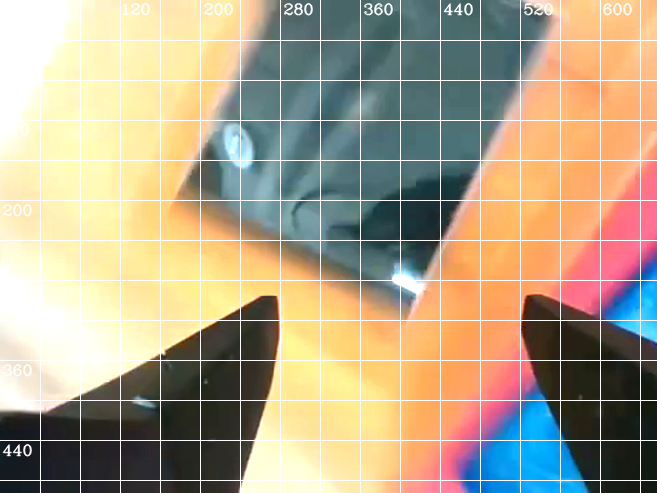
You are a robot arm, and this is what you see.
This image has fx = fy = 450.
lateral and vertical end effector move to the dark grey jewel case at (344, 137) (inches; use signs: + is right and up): [-0.9, +1.2]
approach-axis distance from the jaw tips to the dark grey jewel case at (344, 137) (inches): 4.6
